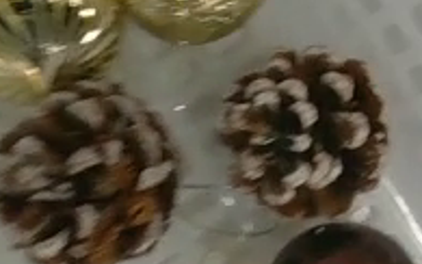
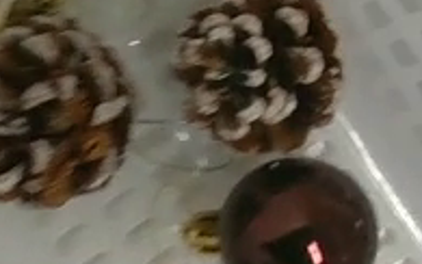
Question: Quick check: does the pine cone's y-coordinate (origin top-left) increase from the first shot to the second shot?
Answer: no

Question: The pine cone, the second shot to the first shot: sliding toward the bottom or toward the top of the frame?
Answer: toward the bottom

